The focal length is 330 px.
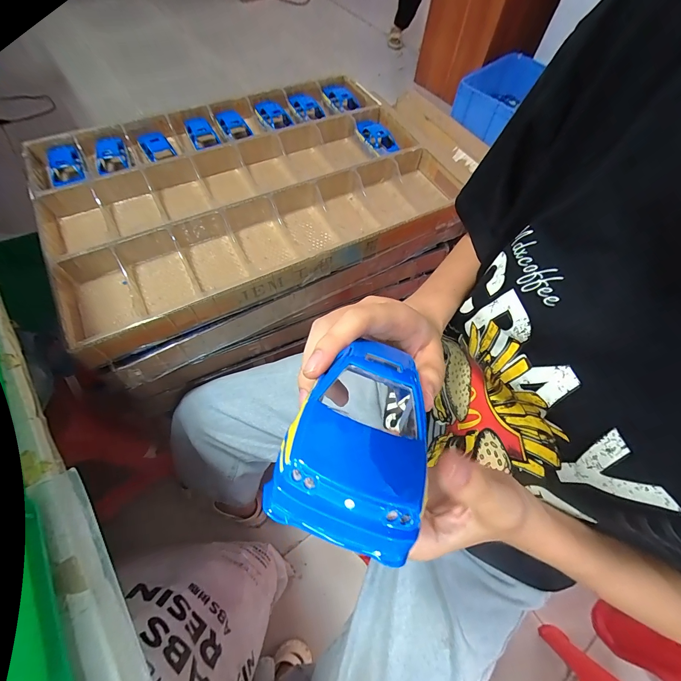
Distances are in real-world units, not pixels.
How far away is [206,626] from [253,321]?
1.613 ft

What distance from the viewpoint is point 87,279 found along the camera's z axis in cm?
47.7

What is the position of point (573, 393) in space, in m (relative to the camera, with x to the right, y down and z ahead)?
(0.147, 0.033, 0.205)

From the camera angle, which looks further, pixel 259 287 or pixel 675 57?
pixel 259 287

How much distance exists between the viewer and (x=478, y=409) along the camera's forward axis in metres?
0.31

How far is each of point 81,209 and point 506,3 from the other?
247.3cm

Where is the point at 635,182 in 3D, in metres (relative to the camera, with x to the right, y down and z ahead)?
(0.156, -0.084, 0.172)

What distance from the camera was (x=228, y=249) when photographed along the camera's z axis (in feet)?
1.72

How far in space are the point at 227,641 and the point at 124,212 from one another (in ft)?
2.42

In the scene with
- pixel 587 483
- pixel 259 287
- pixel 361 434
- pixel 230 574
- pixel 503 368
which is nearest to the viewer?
pixel 361 434

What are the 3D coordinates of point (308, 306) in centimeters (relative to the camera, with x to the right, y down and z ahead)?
(-5.5, -5.8, 55.3)

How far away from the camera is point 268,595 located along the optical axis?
69.1 cm

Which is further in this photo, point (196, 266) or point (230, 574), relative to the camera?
point (230, 574)

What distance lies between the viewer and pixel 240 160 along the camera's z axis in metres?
0.59

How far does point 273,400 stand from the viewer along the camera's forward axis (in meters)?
0.50

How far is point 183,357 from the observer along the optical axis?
478 mm

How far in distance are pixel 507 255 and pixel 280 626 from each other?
973 mm

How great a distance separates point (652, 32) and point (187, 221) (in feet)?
1.65

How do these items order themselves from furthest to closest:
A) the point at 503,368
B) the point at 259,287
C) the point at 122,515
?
the point at 122,515, the point at 259,287, the point at 503,368

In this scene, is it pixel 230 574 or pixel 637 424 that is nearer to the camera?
pixel 637 424

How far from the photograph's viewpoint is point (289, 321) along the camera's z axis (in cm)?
57.9

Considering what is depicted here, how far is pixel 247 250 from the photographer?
526 mm

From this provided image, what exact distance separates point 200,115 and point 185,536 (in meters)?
0.98
